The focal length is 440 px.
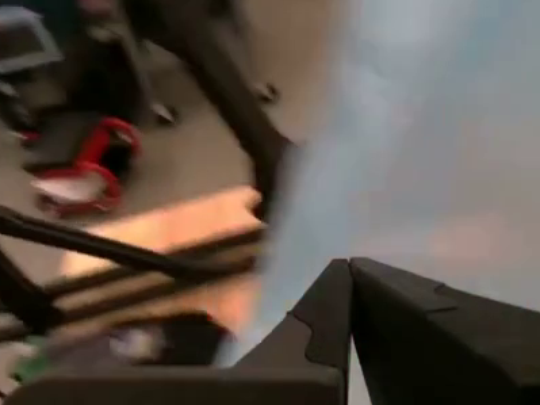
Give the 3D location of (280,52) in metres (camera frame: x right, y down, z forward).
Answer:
(0.080, -1.041, 3.029)

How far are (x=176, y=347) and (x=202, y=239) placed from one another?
202 millimetres

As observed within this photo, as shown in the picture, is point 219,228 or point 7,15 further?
point 7,15

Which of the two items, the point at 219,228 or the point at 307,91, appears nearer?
the point at 219,228

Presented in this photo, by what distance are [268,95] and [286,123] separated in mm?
246

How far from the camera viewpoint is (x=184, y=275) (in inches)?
24.31

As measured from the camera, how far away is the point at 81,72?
7.811 ft

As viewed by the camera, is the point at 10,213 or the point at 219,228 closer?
the point at 10,213

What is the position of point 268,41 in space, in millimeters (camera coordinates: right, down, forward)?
(-5, -1174, 3192)

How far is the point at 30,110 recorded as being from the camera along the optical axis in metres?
2.475

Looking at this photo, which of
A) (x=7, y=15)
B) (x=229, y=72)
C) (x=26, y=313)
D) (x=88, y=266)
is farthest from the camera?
(x=7, y=15)

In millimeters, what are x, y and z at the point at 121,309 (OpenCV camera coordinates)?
(-206, 149, 628)

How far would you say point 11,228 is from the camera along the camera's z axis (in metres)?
0.515

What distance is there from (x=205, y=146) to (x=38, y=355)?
1819mm

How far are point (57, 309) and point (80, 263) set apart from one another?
0.275 feet

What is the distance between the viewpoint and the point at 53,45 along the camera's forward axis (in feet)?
6.952

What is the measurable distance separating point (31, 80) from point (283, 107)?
1.320m

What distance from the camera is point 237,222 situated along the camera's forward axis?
2.347 feet

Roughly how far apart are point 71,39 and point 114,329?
1.975 metres

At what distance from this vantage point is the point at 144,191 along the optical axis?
212.6cm

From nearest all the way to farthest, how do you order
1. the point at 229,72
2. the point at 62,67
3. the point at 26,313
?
the point at 229,72 < the point at 26,313 < the point at 62,67

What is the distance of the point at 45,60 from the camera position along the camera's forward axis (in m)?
2.151

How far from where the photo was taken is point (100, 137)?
2.104 metres
